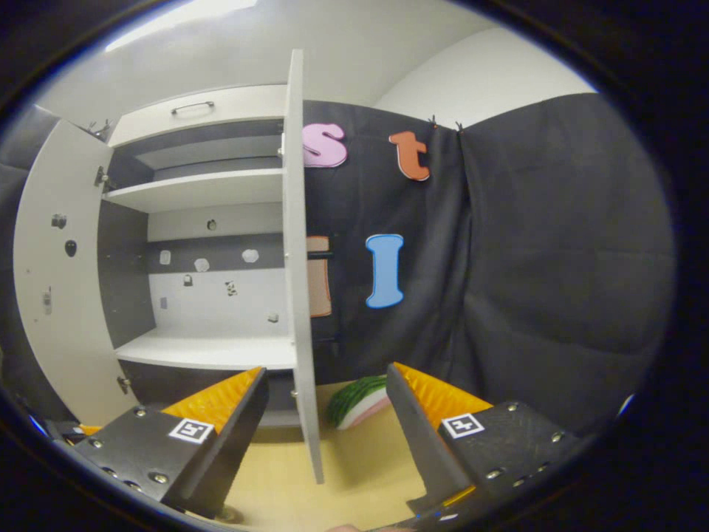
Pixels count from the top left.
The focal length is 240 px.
Q: Point (207, 329) is how far from point (136, 173), in centimetres?
A: About 62.4 cm.
Q: Please tell me the depth of point (252, 418) as seen from the camera. Measure in centimetres.
A: About 9.3 cm.
Q: need distance point (341, 418) to point (399, 234)
Measure in centimetres.
A: About 80.6 cm.
Q: Quick one: depth of point (513, 273), in centimetres?
A: About 83.6 cm.
Q: Find out if point (230, 307) is farther than 30 cm from the camera
A: Yes.
